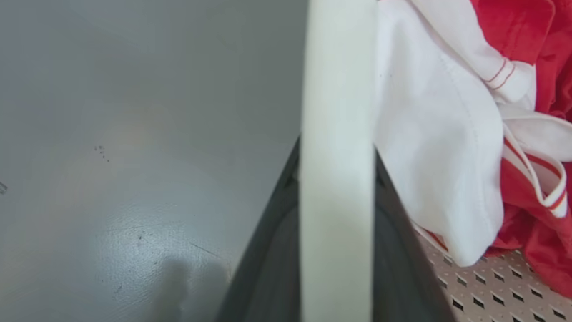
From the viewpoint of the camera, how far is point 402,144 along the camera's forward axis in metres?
0.144

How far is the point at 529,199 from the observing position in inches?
5.59

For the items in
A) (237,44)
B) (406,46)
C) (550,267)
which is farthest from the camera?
(237,44)

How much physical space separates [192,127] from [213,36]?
0.091 meters

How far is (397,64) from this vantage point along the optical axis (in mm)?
136

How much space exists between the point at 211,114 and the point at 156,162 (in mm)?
70

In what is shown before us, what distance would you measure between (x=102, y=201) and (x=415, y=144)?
31.0cm

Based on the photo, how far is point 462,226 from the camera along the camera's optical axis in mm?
144

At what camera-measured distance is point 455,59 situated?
139mm

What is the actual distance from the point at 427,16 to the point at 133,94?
0.305 m

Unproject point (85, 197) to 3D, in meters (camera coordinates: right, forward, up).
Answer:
(-0.187, 0.351, -0.033)

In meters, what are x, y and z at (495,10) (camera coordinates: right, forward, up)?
(0.102, 0.154, 0.073)

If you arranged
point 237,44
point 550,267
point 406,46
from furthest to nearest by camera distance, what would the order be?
1. point 237,44
2. point 550,267
3. point 406,46

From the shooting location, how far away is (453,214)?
14.2 cm

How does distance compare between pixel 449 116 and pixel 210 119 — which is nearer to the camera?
pixel 449 116

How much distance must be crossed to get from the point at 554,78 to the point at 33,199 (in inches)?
17.29

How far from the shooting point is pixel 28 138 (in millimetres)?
354

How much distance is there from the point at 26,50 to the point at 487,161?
0.398 metres

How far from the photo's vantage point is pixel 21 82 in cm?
34.3

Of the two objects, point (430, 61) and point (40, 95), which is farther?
point (40, 95)

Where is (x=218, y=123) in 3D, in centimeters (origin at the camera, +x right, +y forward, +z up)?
(-6.4, 34.3, 3.7)

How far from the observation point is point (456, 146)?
0.453ft

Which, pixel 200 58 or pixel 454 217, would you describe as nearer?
pixel 454 217
